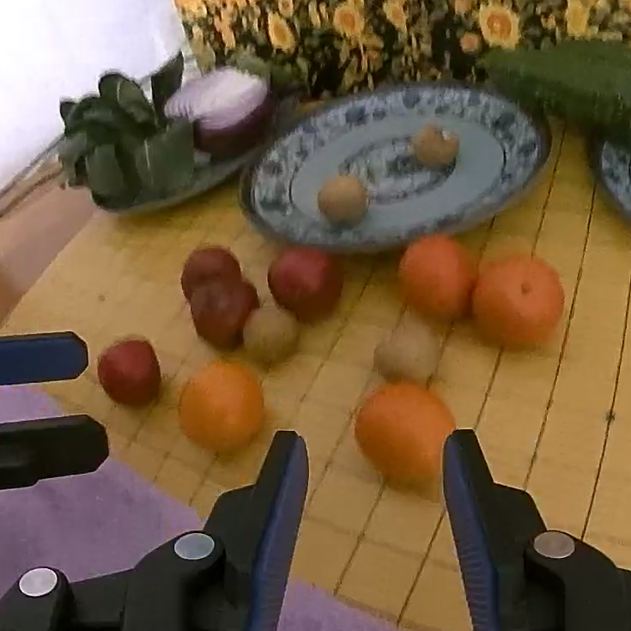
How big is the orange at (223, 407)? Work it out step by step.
Physical size ≈ 3.3 cm
Edge pixels: (192, 377), (253, 437)
Apparent size = √((253 − 192)² + (437 − 377)²) = 86 px
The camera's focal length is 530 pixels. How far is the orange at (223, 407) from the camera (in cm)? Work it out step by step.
Depth = focal length × physical size ÷ apparent size = 530 × 3.3 ÷ 86 = 20.3 cm
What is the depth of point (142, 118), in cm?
31.5
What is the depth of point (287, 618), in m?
0.145
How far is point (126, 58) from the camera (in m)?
0.476
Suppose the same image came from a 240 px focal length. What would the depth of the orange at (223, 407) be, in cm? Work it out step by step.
Depth = focal length × physical size ÷ apparent size = 240 × 3.3 ÷ 86 = 9.2 cm
